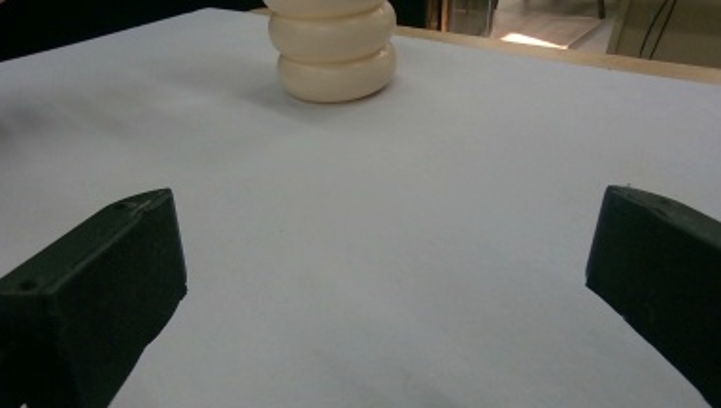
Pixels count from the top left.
<question>Estimate the camera's range to the spot at x=489, y=167.</question>
<answer>24.6 cm</answer>
<question>Can you tell how far the spot at x=153, y=371 is from the camera?</question>
<answer>15.3 cm</answer>
<question>Let me know the depth of the point at x=335, y=40.</question>
<answer>29.9 cm</answer>
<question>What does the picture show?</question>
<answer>A cream-colored object made of stacked rounded rings stands on a white tabletop, seen between two dark gripper jaws.</answer>
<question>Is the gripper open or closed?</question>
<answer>It's open.</answer>
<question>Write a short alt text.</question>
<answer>Open dark gripper jaws over a white table with a cream ringed object toward the back.</answer>
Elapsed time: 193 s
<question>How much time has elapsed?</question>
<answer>193 s</answer>
